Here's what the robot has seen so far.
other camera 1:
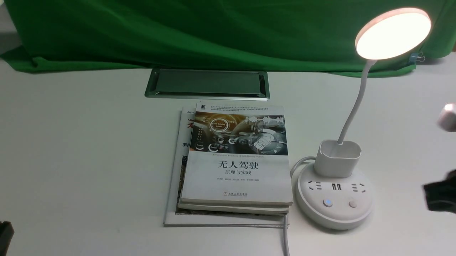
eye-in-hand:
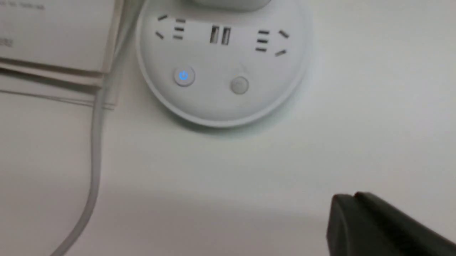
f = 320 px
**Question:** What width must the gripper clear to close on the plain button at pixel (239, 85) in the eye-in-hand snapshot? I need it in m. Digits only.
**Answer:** 0.013

